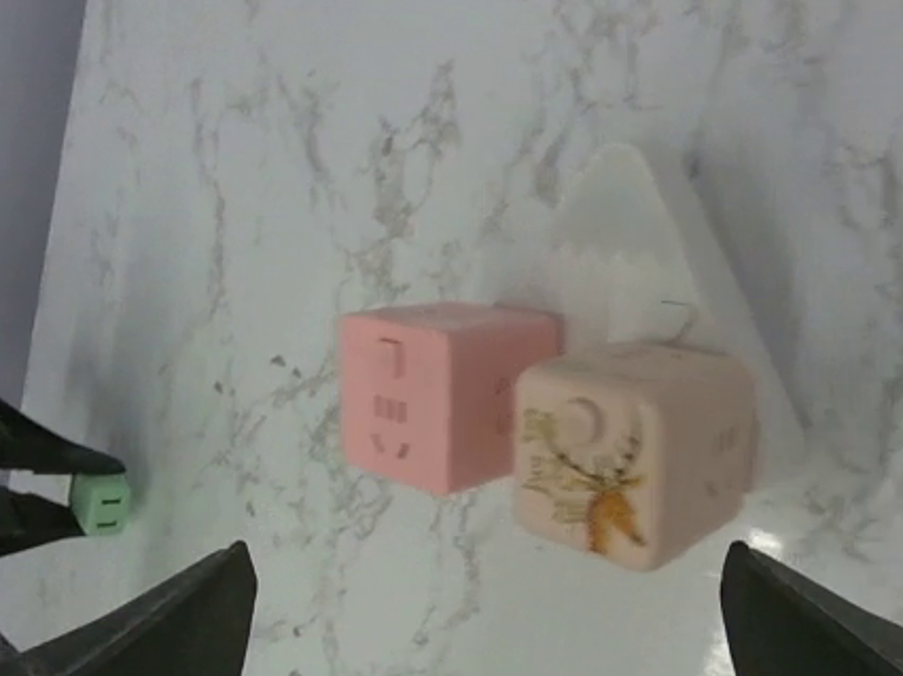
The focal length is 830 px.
(1) Pulling the deer-printed block near (639, 435) to centre it in the picture: is the trailing edge its right or left side?
Solution: right
(2) After turning this image a quarter turn counterclockwise, is the deer-printed block near (639, 435) above or below the pink socket cube near (431, 371)?
Solution: above
